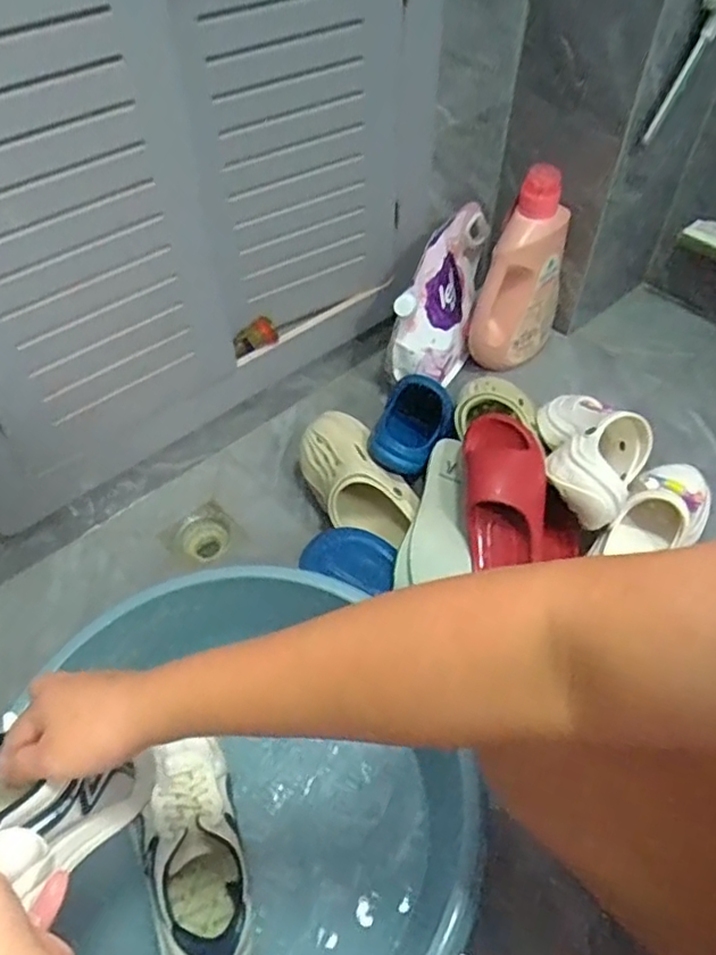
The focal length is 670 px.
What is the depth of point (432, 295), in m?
1.058
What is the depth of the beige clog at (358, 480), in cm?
93.8
